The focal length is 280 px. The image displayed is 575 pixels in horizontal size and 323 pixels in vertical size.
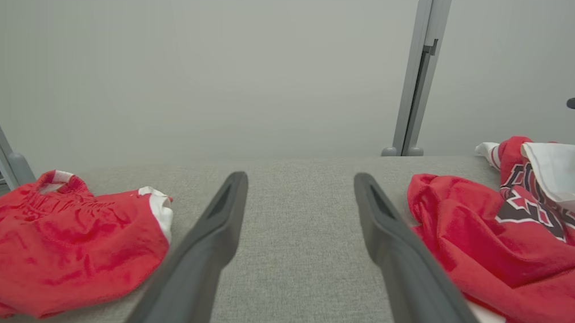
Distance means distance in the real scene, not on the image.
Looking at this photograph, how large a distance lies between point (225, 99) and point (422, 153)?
0.53 metres

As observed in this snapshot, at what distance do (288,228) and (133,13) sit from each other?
0.57 meters

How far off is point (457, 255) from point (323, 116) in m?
0.53

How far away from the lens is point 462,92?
2.115 feet

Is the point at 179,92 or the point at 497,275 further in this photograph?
the point at 179,92

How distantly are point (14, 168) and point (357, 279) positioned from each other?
3.188ft

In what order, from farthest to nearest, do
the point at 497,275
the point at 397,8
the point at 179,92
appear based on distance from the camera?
1. the point at 179,92
2. the point at 397,8
3. the point at 497,275

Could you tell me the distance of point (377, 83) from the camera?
2.101 ft

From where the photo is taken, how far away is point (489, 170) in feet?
1.21

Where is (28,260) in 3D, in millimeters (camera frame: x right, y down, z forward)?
(-199, 76, 220)

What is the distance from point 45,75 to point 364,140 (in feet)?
2.51

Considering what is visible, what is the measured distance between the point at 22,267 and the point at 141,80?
53.0 centimetres

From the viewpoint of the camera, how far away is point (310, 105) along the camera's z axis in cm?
67.3

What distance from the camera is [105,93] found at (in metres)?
0.67

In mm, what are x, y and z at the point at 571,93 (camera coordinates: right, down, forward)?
(711, -170, 626)

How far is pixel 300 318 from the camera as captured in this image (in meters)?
0.20

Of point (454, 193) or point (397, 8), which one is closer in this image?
point (454, 193)

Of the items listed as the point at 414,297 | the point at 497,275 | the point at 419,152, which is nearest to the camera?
the point at 414,297

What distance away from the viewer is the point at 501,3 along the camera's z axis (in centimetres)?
54.5

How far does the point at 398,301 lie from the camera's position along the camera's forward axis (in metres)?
0.07

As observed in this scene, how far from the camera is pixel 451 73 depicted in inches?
24.57

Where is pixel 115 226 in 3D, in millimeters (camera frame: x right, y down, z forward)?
(-151, 58, 254)

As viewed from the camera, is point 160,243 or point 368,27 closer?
point 160,243
